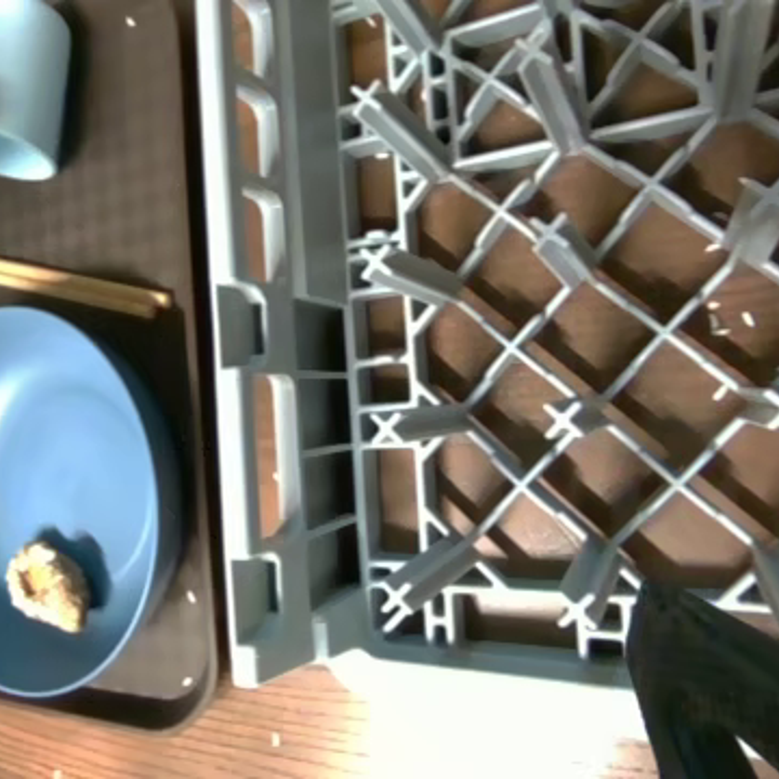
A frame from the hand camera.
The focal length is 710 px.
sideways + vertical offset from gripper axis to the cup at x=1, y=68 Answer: Left 158 mm, up 71 mm
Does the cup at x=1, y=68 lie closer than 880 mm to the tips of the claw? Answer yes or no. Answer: Yes
